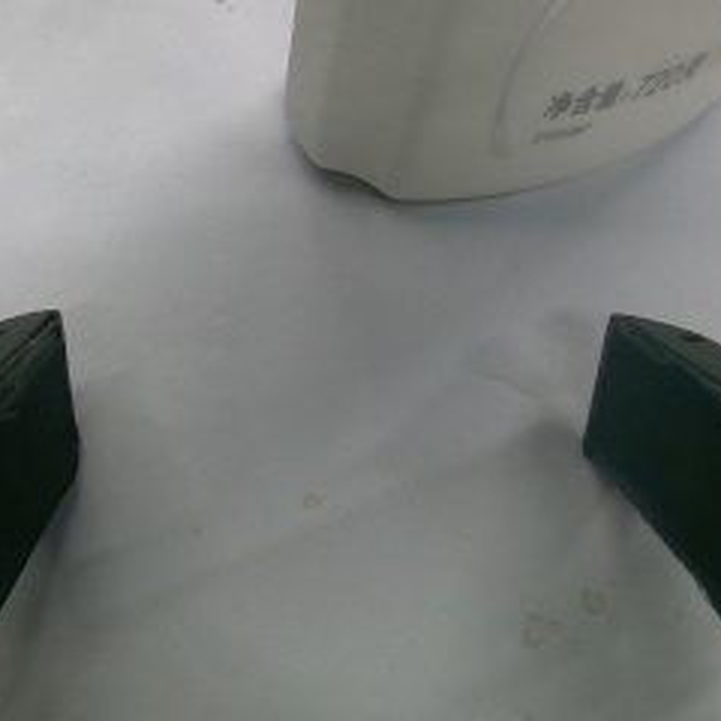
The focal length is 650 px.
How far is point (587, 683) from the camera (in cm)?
9.0
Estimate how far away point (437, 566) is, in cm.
9.6
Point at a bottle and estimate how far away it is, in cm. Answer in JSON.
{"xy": [467, 97], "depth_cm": 9.9}
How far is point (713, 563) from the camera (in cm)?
7.1
